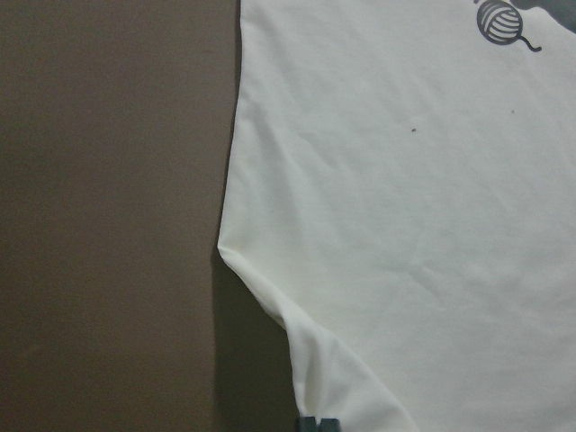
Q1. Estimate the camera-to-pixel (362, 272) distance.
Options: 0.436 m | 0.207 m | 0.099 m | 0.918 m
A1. 0.207 m

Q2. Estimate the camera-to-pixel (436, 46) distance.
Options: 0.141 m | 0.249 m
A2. 0.249 m

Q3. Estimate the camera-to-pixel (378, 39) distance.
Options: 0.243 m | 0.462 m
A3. 0.243 m

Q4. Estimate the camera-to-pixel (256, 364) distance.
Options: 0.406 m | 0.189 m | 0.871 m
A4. 0.189 m

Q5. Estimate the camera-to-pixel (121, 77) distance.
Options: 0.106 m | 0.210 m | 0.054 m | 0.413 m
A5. 0.210 m

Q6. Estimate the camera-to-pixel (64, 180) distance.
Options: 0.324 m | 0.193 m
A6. 0.193 m

